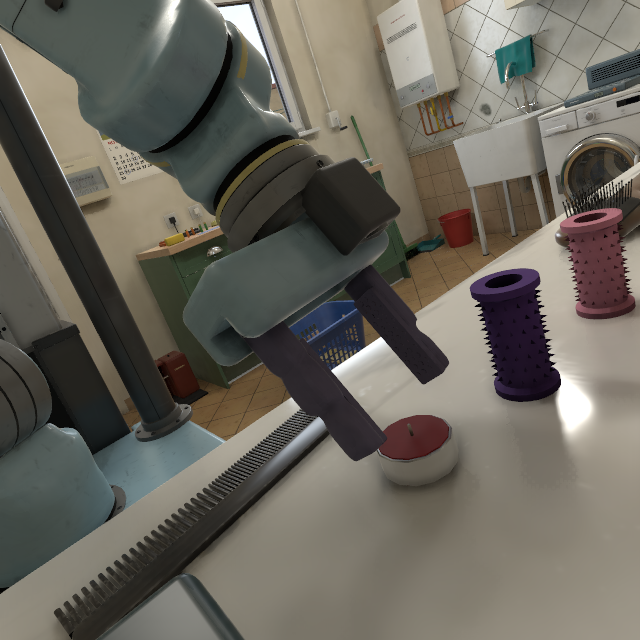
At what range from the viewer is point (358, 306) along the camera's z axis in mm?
250

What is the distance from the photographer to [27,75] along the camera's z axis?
8.735 ft

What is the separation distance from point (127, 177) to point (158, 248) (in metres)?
0.54

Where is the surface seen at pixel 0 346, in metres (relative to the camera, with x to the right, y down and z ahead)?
(-0.329, 0.027, 0.498)

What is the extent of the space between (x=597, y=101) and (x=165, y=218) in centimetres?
259.6

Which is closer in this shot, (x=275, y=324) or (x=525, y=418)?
(x=275, y=324)

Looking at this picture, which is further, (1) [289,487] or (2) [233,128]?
(1) [289,487]

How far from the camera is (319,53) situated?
3.81 m

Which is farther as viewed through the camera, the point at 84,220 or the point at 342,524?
the point at 84,220

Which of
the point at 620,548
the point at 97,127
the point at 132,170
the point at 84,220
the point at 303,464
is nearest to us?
the point at 620,548

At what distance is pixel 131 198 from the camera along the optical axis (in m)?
3.02

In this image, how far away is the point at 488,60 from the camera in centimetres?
352.5

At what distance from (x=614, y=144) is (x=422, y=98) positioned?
5.265 feet

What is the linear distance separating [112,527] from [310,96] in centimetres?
396.8

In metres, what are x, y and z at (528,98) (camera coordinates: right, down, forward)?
(1.479, -1.571, 3.435)

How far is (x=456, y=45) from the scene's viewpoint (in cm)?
365.3

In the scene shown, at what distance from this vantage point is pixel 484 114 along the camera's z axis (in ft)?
12.23

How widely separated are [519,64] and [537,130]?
2.046 feet

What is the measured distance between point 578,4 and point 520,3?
374 mm

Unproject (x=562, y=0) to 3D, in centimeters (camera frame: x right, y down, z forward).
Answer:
(151.6, -199.7, 302.7)

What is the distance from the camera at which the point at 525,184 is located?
3.46 m

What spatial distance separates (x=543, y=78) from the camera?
3305 millimetres

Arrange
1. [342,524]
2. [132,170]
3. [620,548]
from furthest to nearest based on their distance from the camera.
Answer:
1. [132,170]
2. [342,524]
3. [620,548]
